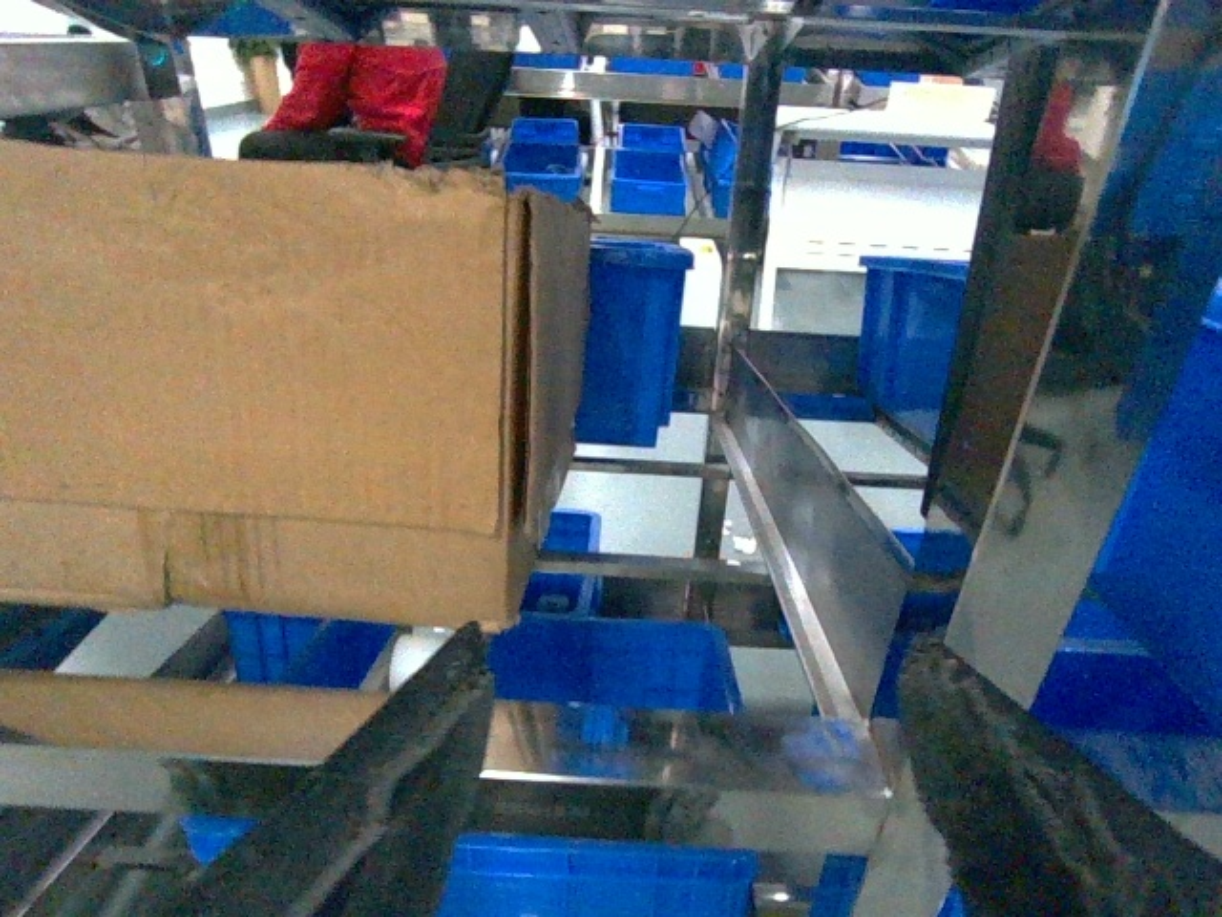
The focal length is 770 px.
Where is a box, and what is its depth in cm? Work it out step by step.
Pixel: (291, 390)
Edges: (270, 609), (298, 165)
Apparent size = sqrt((298 - 270)^2 + (609 - 165)^2) = 445 px
Actual size: about 18.8 cm
Depth = focal length * actual size / apparent size = 770 * 18.8 / 445 = 32.5 cm
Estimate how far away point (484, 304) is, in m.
0.291
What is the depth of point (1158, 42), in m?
0.172
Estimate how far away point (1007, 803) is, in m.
0.074
